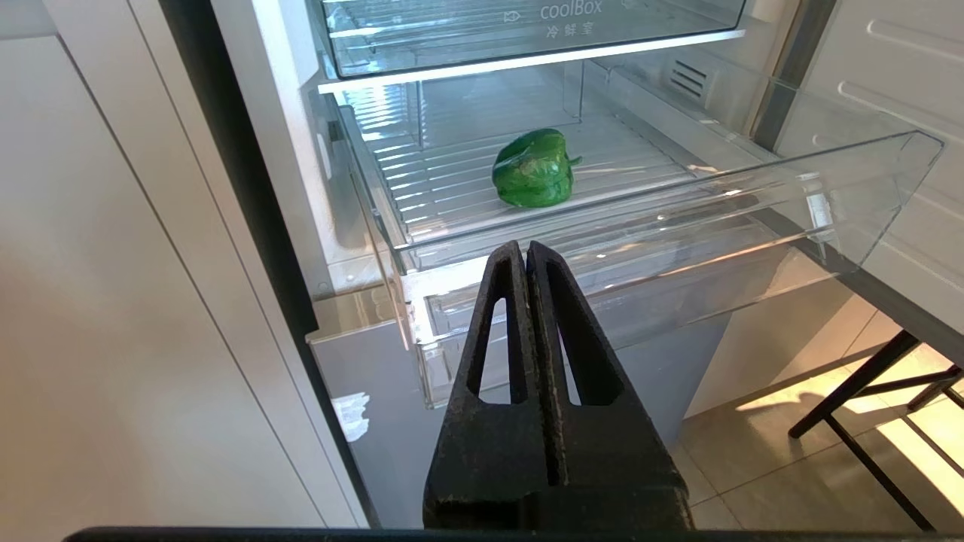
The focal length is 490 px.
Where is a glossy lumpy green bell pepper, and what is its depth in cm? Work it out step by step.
Position in the image: (534, 169)
Opposite edges: (497, 157), (574, 179)
Apparent size = sqrt((574 - 497)^2 + (179 - 157)^2) = 80 px
True size: about 8.8 cm
Depth = focal length * true size / apparent size = 490 * 8.8 / 80 = 53.9 cm
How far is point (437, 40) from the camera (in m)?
0.45
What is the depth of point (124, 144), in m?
0.38
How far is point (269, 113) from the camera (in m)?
0.40
